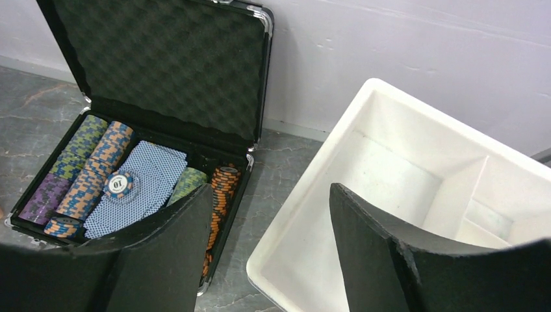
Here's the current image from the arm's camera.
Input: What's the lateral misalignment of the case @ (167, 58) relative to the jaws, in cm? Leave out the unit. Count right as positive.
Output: -13.8
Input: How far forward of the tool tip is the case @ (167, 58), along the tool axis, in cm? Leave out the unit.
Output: 24.9
